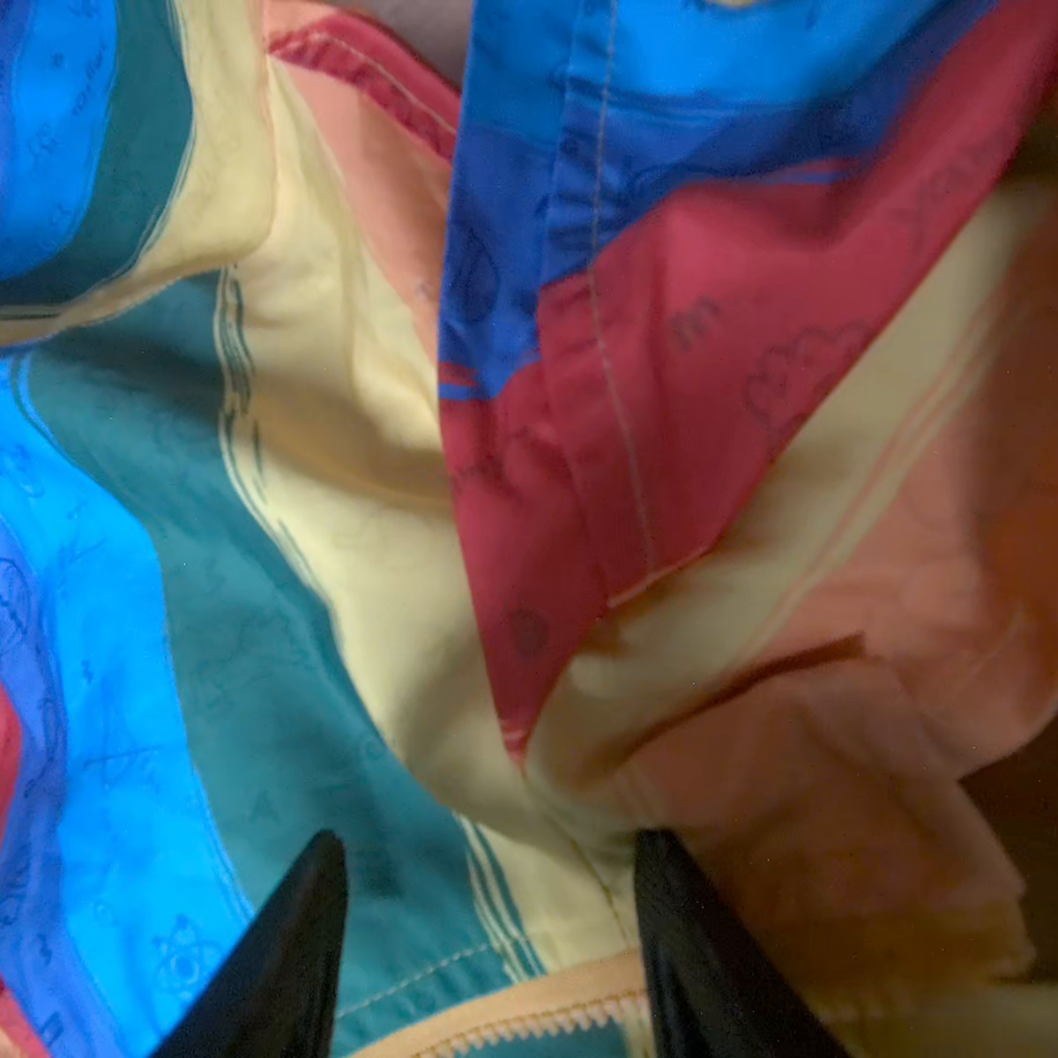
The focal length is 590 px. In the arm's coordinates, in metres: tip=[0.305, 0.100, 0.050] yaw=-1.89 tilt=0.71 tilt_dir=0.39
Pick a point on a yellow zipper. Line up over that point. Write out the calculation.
Yellow zipper: at (598, 994)
Spot straight below the gripper: (496, 841)
Offset right in the picture ≈ 0.016 m
Offset up in the picture ≈ -0.022 m
Picture right, in the arm's axes = (cos(yaw), sin(yaw)) = (cos(-1.89), sin(-1.89)) = (-0.314, -0.949)
Picture up, in the arm's axes = (-sin(yaw), cos(yaw)) = (0.949, -0.314)
Move = offset right × picture right + offset up × picture up = 0.016 × (-0.314, -0.949) + (-0.022) × (0.949, -0.314) = (-0.026, -0.008) m
New position = tip + move = (0.305, 0.100) + (-0.026, -0.008) = (0.279, 0.092) m
Distance to move = √((-0.026)² + (-0.008)²) = 0.027 m
Lined up before the move (within 0.02 m)? 0.027 ≥ 0.02, so no
